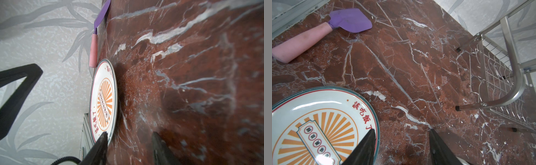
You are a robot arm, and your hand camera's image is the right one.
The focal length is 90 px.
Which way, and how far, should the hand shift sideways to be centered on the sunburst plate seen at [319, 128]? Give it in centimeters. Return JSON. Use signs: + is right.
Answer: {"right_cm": -14.5}
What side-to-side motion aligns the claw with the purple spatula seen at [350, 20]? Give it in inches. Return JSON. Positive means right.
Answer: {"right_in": -4.9}
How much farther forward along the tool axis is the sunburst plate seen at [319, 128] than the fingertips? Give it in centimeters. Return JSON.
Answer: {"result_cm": 5.0}
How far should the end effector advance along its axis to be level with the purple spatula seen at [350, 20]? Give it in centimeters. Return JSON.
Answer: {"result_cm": 20.0}
